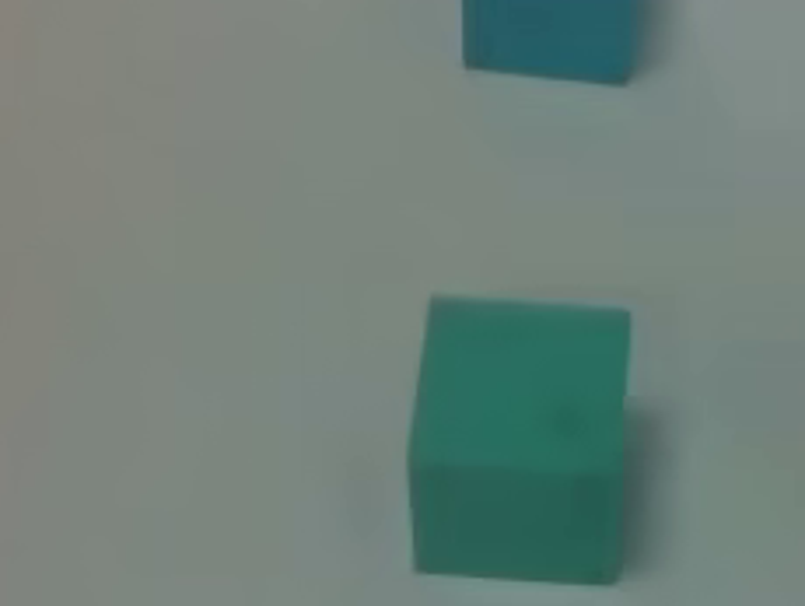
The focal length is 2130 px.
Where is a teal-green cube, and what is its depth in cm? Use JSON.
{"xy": [519, 467], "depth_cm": 39.5}
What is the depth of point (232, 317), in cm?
45.9
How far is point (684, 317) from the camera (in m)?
0.468
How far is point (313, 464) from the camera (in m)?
0.436
